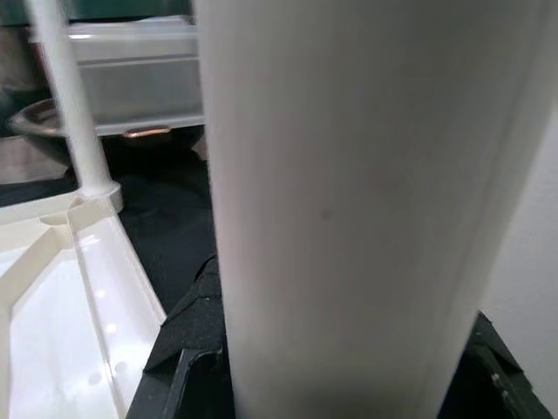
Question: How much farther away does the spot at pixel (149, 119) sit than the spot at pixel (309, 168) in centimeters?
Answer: 51 centimeters

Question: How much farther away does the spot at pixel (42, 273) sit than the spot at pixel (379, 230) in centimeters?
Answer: 30 centimeters

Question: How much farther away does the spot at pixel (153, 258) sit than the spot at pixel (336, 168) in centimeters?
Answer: 33 centimeters

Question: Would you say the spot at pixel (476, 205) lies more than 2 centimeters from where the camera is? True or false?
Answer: true

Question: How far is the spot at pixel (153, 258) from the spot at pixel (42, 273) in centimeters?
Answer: 10 centimeters

